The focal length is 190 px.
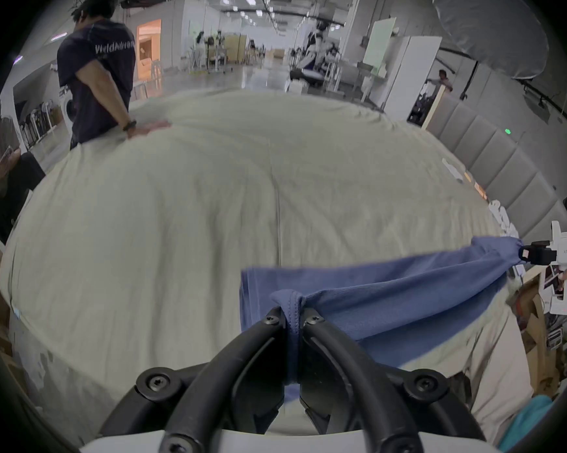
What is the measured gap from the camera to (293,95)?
76.4 cm

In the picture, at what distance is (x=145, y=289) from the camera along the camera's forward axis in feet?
0.602

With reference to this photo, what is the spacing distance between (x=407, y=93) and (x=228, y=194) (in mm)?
3304

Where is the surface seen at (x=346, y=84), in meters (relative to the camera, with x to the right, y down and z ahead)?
(1.670, -3.927, 3.918)

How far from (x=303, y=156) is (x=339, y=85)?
16.840 feet

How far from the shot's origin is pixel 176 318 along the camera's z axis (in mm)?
174

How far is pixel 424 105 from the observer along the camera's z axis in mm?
3152

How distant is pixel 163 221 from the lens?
246mm

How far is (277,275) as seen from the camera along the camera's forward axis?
222mm

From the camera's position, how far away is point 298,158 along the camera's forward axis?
0.389 metres

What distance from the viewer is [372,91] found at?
10.264 feet

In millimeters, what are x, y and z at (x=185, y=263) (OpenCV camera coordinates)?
(-126, 47, 214)

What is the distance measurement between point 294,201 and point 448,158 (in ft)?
3.253

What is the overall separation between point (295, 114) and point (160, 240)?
57.9cm

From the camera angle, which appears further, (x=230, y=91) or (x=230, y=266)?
(x=230, y=91)

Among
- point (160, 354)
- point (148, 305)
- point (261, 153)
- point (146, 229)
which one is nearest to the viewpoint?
point (160, 354)

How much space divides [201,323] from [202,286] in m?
0.045

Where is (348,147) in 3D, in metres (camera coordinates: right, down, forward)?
(0.182, -0.224, 0.471)

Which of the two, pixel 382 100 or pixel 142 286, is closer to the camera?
pixel 142 286

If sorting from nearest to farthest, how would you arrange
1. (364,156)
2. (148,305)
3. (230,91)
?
(148,305) < (364,156) < (230,91)

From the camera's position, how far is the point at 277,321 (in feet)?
0.286

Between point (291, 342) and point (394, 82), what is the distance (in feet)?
13.122

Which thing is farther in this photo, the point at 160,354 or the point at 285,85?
the point at 285,85
